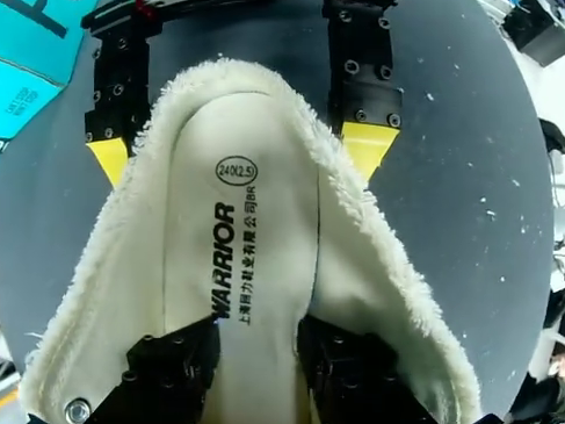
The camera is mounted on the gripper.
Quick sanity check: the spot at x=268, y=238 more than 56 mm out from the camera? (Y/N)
Y
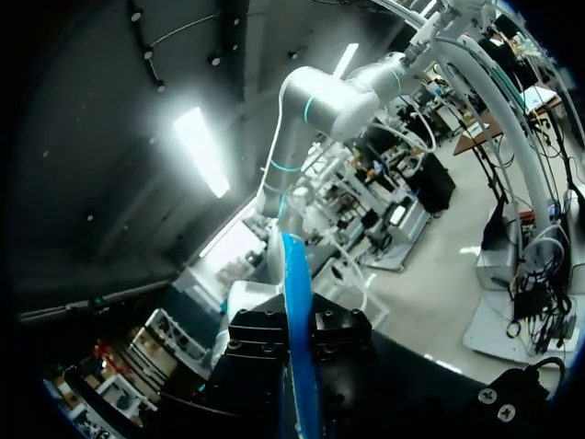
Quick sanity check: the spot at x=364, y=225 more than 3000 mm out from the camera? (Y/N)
N
